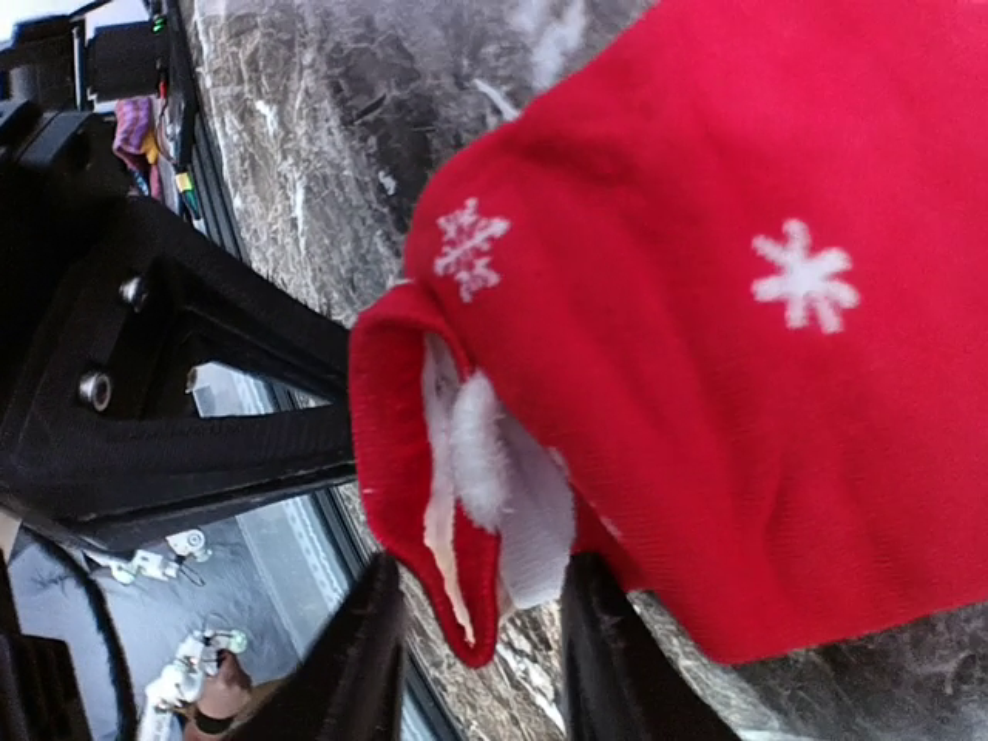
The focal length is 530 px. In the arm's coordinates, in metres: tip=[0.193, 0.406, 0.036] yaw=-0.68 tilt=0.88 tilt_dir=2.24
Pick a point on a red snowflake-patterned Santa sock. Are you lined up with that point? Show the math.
Red snowflake-patterned Santa sock: pixel (681, 343)
Where the gripper would land if it went straight down: (485, 560)
Error right in the image ≈ 0.018 m
Error up in the image ≈ 0.039 m
Image right, in the arm's axes = (cos(yaw), sin(yaw)) = (cos(-0.68), sin(-0.68)) = (0.778, -0.629)
Image up, in the arm's axes = (-sin(yaw), cos(yaw)) = (0.629, 0.778)
Move = error right · image right + error up · image up = 0.018 · (0.778, -0.629) + 0.039 · (0.629, 0.778) = (0.039, 0.019) m
New position = tip + move = (0.193, 0.406) + (0.039, 0.019) = (0.232, 0.425) m
Length of the move = √(0.039² + 0.019²) = 0.043 m
Lined up (within 0.02 m)? 0.043 ≥ 0.02, so no
